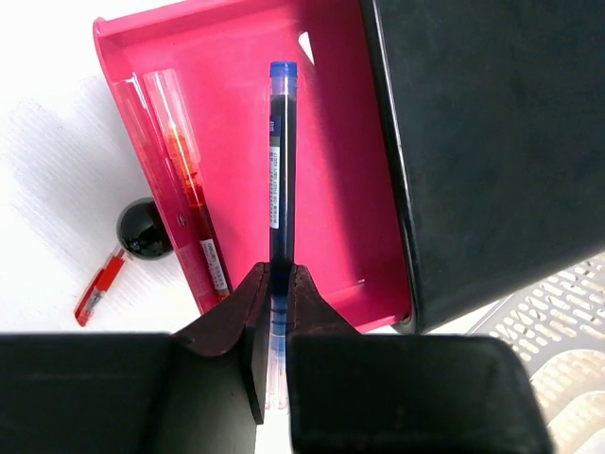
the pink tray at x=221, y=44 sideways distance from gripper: 30 millimeters to the left
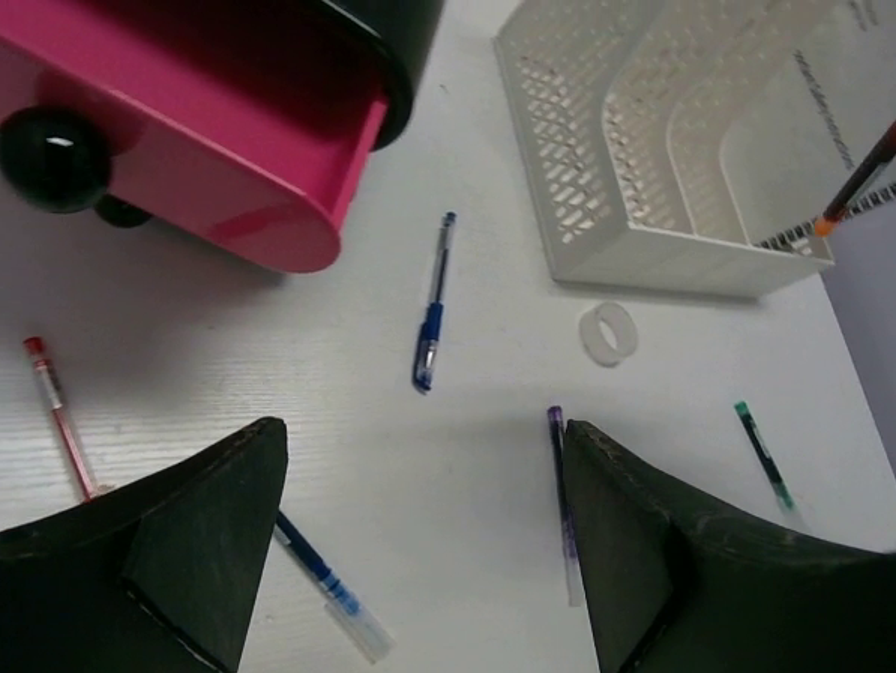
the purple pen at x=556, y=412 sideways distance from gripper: 90 millimeters to the right
